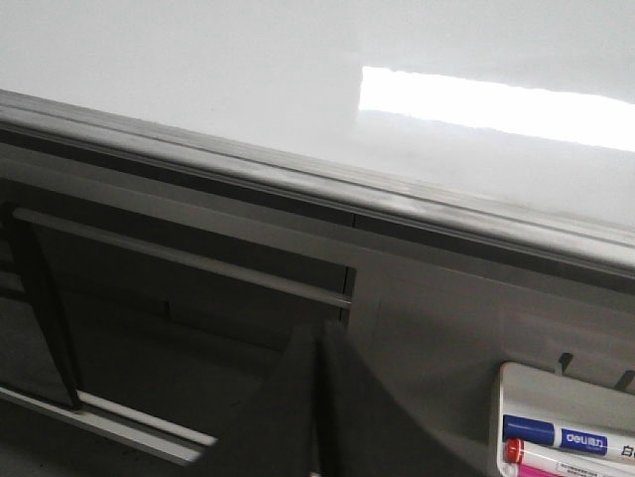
Input: Must the end effector translate rightward to align with the white tray at (571,423)? Yes or no?
Output: Yes
Input: Along the approach direction, how far must the gripper still advance to reach the white tray at (571,423)? Round it. Tell me briefly.
Output: Roughly 16 cm ahead of the tips.
Input: Teleop question: on the wrist feed, do I drive up or down to aim at the white tray at (571,423)? Tell me briefly.
Output: In the picture, down.
